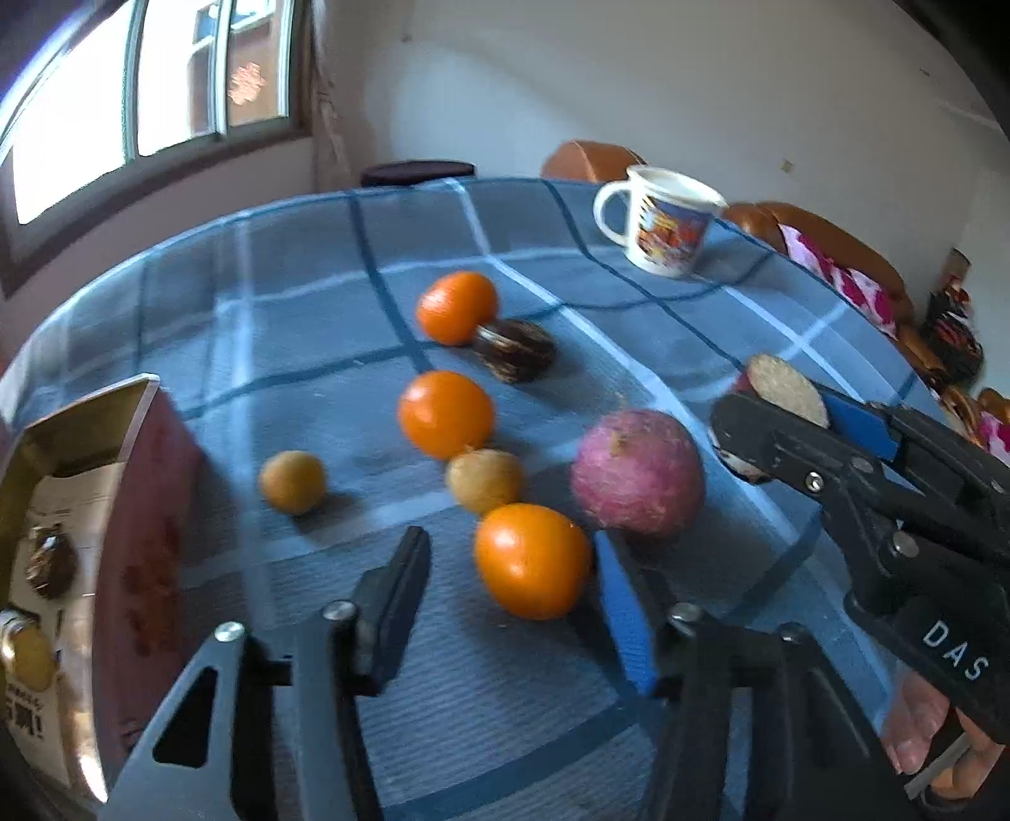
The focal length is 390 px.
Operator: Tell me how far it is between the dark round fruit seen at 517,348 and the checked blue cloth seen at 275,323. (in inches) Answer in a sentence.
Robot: The Euclidean distance from the dark round fruit seen at 517,348 to the checked blue cloth seen at 275,323 measures 6.6 in.
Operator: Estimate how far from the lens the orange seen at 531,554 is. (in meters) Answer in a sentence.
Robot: From the lens, the orange seen at 531,554 is about 0.107 m away.
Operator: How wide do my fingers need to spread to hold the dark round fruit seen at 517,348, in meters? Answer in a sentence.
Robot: For the dark round fruit seen at 517,348, the width is 0.034 m.
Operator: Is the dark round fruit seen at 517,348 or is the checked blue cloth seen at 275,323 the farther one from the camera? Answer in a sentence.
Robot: Comparing the checked blue cloth seen at 275,323 and the dark round fruit seen at 517,348, the more distant object is the checked blue cloth.
